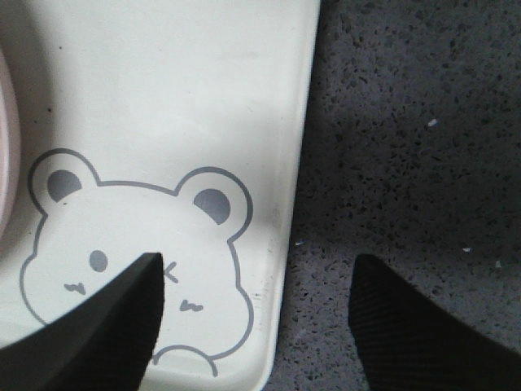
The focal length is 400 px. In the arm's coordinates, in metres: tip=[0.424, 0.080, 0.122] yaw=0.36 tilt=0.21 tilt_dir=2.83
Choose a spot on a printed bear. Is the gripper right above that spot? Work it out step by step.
Printed bear: pixel (98, 224)
Going straight down, the gripper lands at: (277, 225)
Offset right in the image ~ -0.082 m
Offset up in the image ~ -0.008 m
Image right, in the arm's axes = (cos(yaw), sin(yaw)) = (cos(0.36), sin(0.36)) = (0.936, 0.352)
Image up, in the arm's axes = (-sin(yaw), cos(yaw)) = (-0.352, 0.936)
Move = offset right * image right + offset up * image up = -0.082 * (0.936, 0.352) + (-0.008) * (-0.352, 0.936) = (-0.074, -0.036) m
Goal = tip + move = (0.424, 0.080) + (-0.074, -0.036) = (0.350, 0.044) m
Distance to move = sqrt((-0.074)**2 + (-0.036)**2) = 0.082 m
Lined up (within 0.02 m)? 0.082 >= 0.02, so no
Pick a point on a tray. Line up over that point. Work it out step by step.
Tray: pixel (161, 107)
Going straight down, the gripper lands at: (277, 225)
Offset right in the image ~ -0.050 m
Offset up in the image ~ 0.046 m
Image right, in the arm's axes = (cos(yaw), sin(yaw)) = (cos(0.36), sin(0.36)) = (0.936, 0.352)
Image up, in the arm's axes = (-sin(yaw), cos(yaw)) = (-0.352, 0.936)
Move = offset right * image right + offset up * image up = -0.050 * (0.936, 0.352) + 0.046 * (-0.352, 0.936) = (-0.063, 0.025) m
Goal = tip + move = (0.424, 0.080) + (-0.063, 0.025) = (0.361, 0.105) m
Distance to move = sqrt((-0.063)**2 + 0.025**2) = 0.068 m
Lined up already (within 0.02 m)? 0.068 >= 0.02, so no
